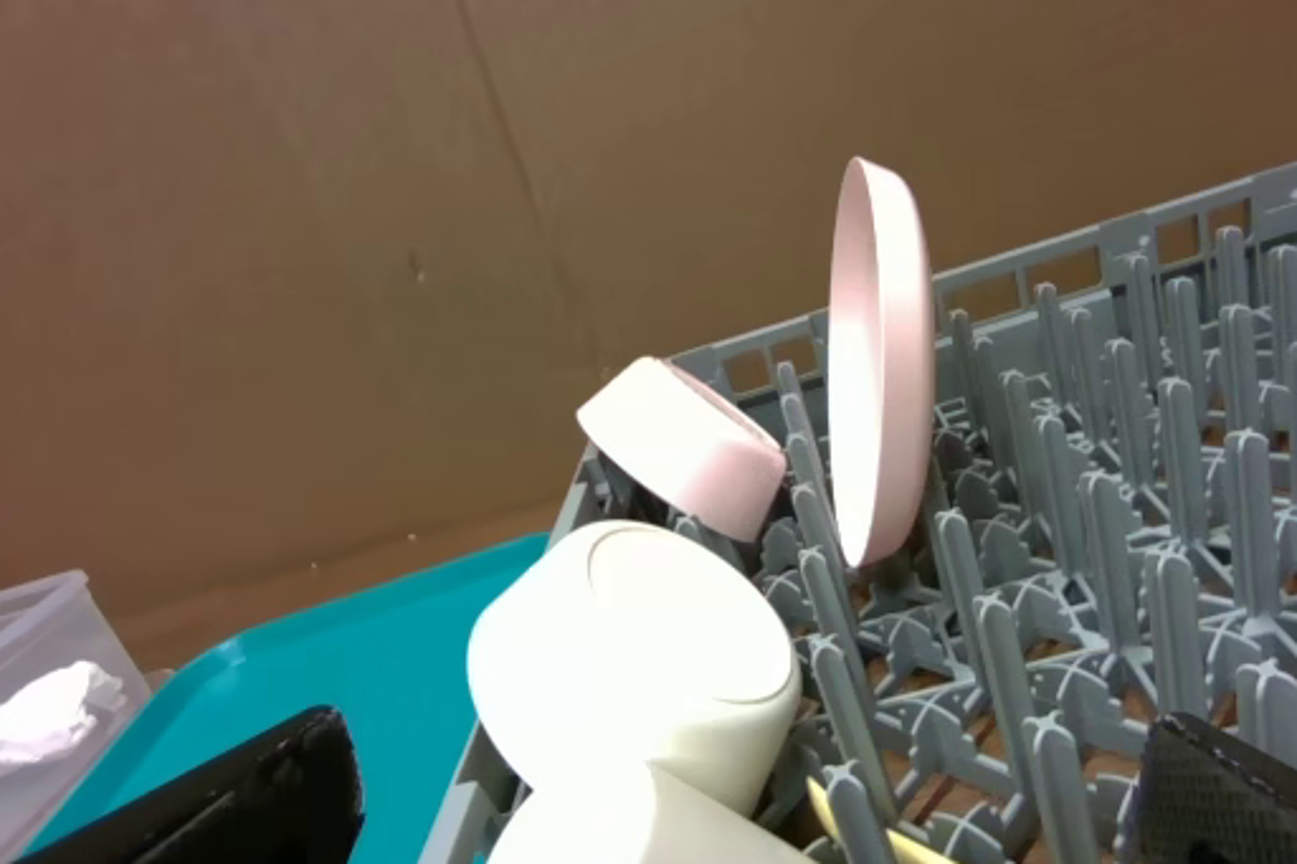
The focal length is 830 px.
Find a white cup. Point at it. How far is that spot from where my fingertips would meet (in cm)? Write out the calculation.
Where the fingertips would meet: at (743, 754), depth ≈ 9.5 cm
White cup: at (632, 660), depth ≈ 25.2 cm
Ahead = object depth − fingertip depth = 25.2 − 9.5 = 15.7 cm
Right of the fingertips ≈ -3.4 cm
Down from the fingertips ≈ 2.9 cm
Straight-line distance = √(ahead² + right² + down²) = √(15.7² + (-3.4)² + 2.9²) = 16.3 cm
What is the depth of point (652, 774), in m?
0.20
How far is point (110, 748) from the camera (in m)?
0.49
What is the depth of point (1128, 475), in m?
0.41
